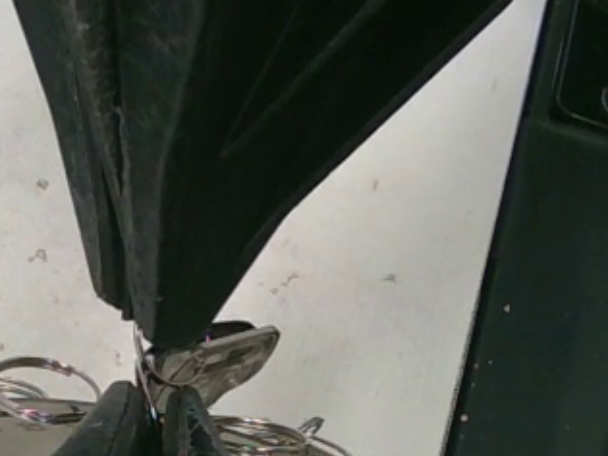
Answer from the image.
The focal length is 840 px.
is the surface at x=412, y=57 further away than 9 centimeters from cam Yes
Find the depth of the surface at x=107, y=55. Somewhere near 10.0 centimeters.
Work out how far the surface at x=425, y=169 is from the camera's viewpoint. Roughly 40.8 centimeters from the viewpoint.
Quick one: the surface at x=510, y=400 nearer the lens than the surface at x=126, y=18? No
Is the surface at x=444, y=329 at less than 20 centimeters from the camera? No
